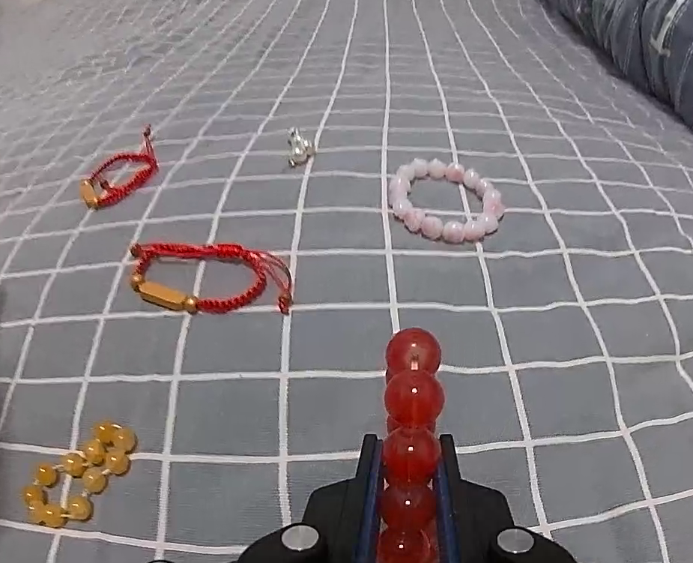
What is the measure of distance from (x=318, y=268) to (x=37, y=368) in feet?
0.516

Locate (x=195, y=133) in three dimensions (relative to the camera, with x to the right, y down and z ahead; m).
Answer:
(-0.126, -0.122, 0.352)

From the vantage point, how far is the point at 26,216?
0.285 m

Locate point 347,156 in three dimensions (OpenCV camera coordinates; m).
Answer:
(0.000, -0.086, 0.310)

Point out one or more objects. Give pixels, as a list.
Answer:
- yellow bead bracelet (79, 475)
- red glass bead bracelet (412, 471)
- pink bead bracelet (447, 202)

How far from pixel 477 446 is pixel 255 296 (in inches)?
4.83

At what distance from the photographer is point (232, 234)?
0.833 feet

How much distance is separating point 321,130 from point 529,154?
0.157 metres

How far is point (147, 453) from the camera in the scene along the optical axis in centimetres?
16.6

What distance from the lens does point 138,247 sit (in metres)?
0.240

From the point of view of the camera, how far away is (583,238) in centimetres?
24.4

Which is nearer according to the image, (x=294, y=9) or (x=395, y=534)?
(x=395, y=534)

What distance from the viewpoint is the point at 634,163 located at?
1.009ft

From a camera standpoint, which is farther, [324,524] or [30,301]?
[30,301]

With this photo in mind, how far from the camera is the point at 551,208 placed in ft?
0.867

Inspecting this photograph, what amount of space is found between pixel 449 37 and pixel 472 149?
34.5cm

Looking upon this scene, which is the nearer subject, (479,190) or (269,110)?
(479,190)

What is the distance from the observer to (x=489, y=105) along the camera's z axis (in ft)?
1.264
